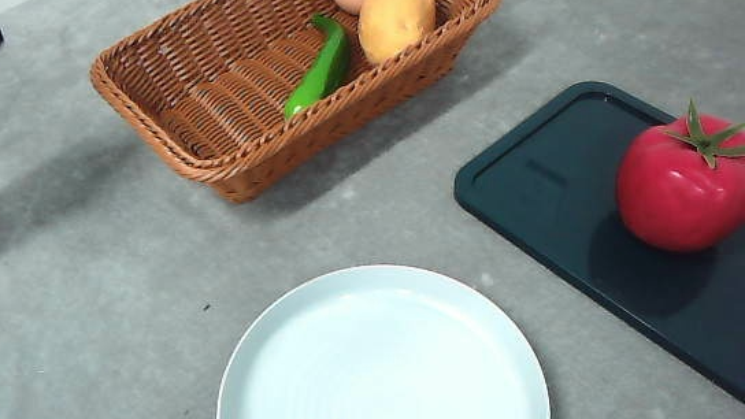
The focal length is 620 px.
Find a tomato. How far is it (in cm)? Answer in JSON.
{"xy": [682, 169], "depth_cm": 34.6}
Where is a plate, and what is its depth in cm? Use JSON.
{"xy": [399, 353], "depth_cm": 37.9}
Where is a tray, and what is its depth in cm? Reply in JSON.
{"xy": [540, 185], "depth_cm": 43.8}
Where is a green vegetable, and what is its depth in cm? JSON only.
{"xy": [326, 73], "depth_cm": 47.7}
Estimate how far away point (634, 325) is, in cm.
37.0
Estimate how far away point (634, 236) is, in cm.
40.3
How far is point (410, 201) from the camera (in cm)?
45.2
